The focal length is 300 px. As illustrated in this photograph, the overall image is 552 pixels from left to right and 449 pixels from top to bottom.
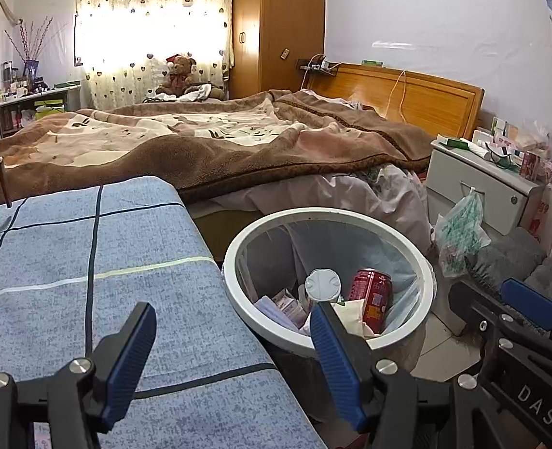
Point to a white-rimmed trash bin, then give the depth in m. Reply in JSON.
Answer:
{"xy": [236, 284], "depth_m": 0.290}

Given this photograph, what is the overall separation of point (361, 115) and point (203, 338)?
141.1cm

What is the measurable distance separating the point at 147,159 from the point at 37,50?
251.0 cm

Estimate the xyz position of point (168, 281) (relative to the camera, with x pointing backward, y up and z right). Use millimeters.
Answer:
(-288, -59, -110)

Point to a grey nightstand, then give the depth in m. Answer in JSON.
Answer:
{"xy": [482, 183], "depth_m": 0.736}

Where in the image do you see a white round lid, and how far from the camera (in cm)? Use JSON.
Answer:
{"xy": [323, 284], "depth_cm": 37.1}

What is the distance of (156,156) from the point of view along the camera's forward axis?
668 mm

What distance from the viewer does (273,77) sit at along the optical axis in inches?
80.77

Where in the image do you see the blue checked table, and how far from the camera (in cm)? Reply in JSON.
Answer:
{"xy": [43, 284], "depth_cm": 24.8}

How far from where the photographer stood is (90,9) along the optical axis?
174.9 cm

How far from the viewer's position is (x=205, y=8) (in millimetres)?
2172

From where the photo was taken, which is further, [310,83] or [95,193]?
[310,83]

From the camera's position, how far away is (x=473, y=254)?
0.499m

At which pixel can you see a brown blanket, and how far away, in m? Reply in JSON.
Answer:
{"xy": [212, 144], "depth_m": 0.786}

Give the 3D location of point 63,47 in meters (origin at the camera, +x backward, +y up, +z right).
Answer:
(-1.811, 1.647, -1.838)

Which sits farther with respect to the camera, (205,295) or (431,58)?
(431,58)

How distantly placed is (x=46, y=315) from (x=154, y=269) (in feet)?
0.423

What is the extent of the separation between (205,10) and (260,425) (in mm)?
2989

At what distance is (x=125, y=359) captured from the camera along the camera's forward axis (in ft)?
0.242

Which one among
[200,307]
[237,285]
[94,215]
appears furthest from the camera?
[94,215]

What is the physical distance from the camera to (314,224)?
426mm

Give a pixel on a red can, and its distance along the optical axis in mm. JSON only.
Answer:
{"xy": [374, 291], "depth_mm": 344}

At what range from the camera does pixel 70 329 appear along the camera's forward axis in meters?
0.210
